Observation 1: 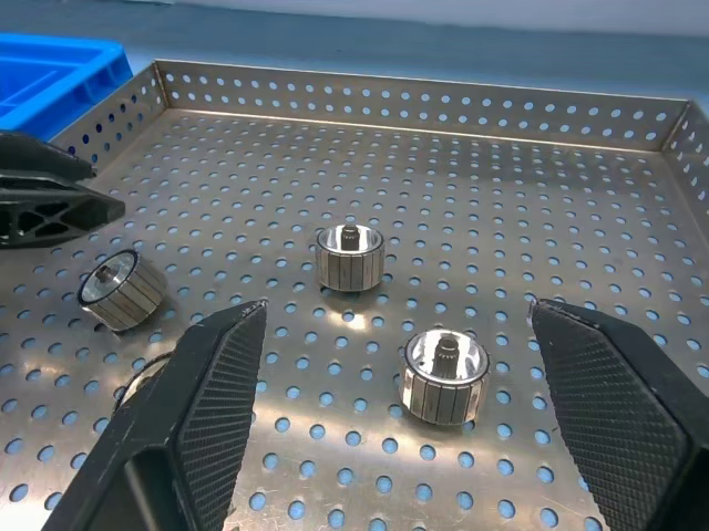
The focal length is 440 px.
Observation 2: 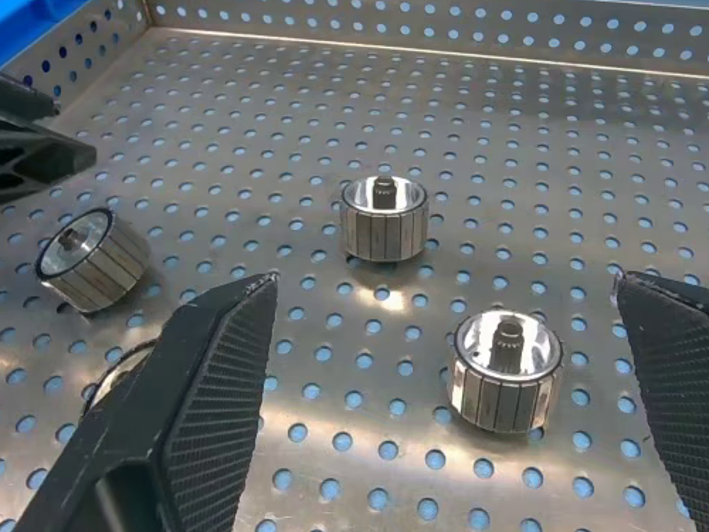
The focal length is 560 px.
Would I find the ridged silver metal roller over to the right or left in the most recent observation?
Left.
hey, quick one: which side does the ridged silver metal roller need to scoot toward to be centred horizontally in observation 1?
Right.
